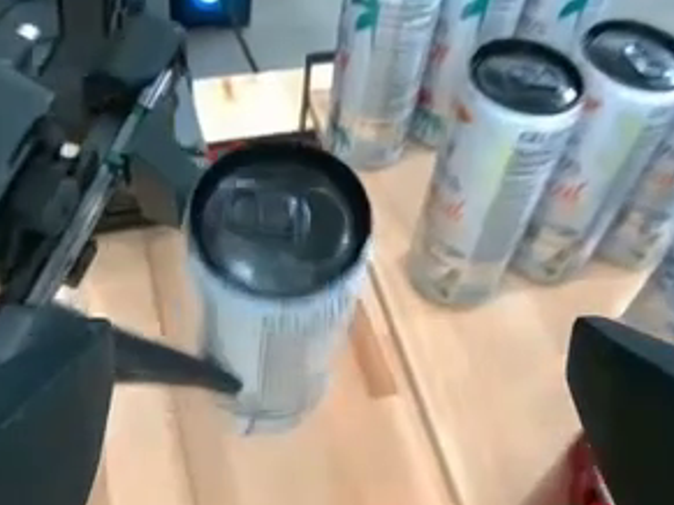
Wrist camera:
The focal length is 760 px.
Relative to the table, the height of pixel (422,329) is 14.5 centimetres.
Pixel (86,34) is 18.1 centimetres above the table.
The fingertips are 41.9 centimetres off the table.
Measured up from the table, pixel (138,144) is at 31.1 centimetres.
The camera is 51.4 centimetres above the table.
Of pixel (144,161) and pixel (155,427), pixel (155,427) is lower.
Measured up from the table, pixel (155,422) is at 0.0 centimetres.
